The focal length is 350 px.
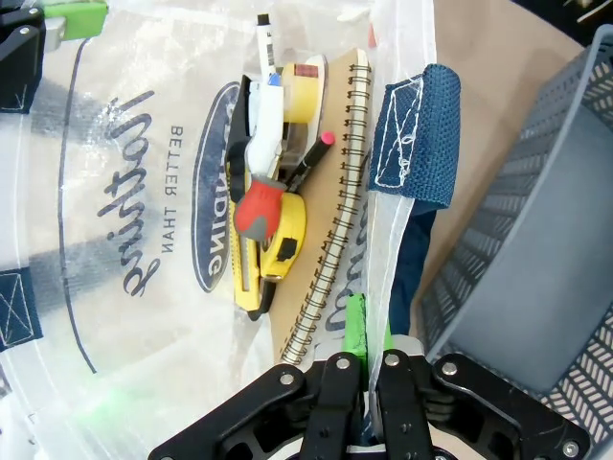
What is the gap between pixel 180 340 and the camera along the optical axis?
25.3 centimetres

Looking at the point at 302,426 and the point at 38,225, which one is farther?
the point at 38,225

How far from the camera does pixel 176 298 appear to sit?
0.25m

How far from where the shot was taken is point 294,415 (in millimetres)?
91

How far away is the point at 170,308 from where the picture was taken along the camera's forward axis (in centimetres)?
24.5

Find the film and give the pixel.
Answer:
(380, 278)

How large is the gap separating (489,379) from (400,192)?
0.220 ft

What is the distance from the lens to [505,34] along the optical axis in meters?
0.29

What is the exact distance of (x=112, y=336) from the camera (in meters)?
0.21

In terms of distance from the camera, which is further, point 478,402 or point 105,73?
point 105,73

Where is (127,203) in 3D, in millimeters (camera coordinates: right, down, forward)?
(-118, -22, 205)

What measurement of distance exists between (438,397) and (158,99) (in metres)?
0.23

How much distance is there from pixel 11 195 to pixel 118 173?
0.241ft

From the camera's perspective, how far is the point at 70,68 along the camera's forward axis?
0.14 metres

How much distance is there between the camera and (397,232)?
0.11 metres

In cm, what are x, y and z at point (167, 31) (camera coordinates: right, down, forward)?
(-9.3, -13.6, 18.7)

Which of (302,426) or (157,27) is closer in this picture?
(302,426)

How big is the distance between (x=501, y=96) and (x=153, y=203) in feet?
1.11
